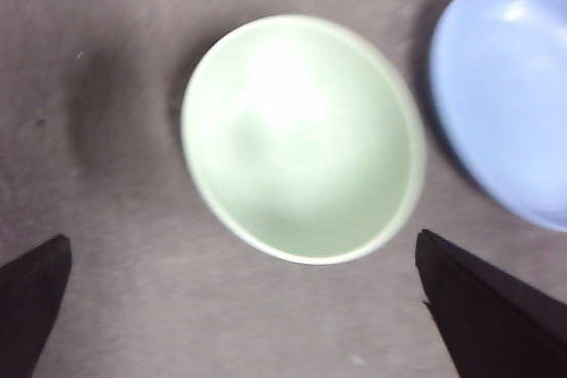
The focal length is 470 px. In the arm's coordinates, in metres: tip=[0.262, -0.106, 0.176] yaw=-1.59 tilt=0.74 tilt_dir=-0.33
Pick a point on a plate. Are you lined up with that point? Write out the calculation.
Plate: pixel (504, 97)
Going straight down, the gripper lands at: (175, 274)
Offset right in the picture ≈ 0.244 m
Offset up in the picture ≈ 0.131 m
Picture right, in the arm's axes = (cos(yaw), sin(yaw)) = (cos(-1.59), sin(-1.59)) = (-0.019, -1.000)
Picture up, in the arm's axes = (-sin(yaw), cos(yaw)) = (1.000, -0.019)
Move = offset right × picture right + offset up × picture up = 0.244 × (-0.019, -1.000) + 0.131 × (1.000, -0.019) = (0.126, -0.246) m
Goal = tip + move = (0.262, -0.106) + (0.126, -0.246) = (0.388, -0.352) m
Distance to move = √(0.126² + (-0.246)²) = 0.276 m
Lined up (within 0.02 m)? 0.276 ≥ 0.02, so no
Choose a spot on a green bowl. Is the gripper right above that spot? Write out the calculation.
Green bowl: pixel (302, 139)
Going straight down, the gripper lands at: (175, 274)
Offset right in the picture ≈ 0.079 m
Offset up in the picture ≈ 0.087 m
Picture right, in the arm's axes = (cos(yaw), sin(yaw)) = (cos(-1.59), sin(-1.59)) = (-0.019, -1.000)
Picture up, in the arm's axes = (-sin(yaw), cos(yaw)) = (1.000, -0.019)
Move = offset right × picture right + offset up × picture up = 0.079 × (-0.019, -1.000) + 0.087 × (1.000, -0.019) = (0.085, -0.081) m
Goal = tip + move = (0.262, -0.106) + (0.085, -0.081) = (0.347, -0.187) m
Distance to move = √(0.085² + (-0.081)²) = 0.117 m
Lined up (within 0.02 m)? 0.117 ≥ 0.02, so no
